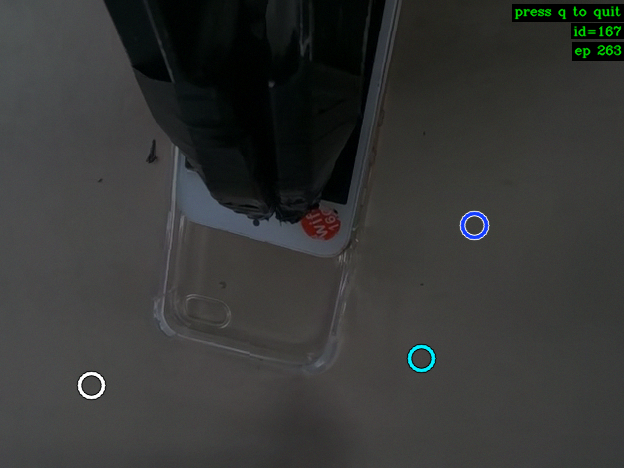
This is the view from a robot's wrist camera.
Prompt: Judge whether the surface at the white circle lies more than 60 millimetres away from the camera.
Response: yes

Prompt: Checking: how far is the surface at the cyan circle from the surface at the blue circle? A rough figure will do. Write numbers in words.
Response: forty-three millimetres

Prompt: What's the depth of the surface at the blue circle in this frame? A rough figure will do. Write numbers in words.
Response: one hundred nine millimetres

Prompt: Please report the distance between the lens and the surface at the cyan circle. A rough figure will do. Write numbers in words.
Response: one hundred sixteen millimetres

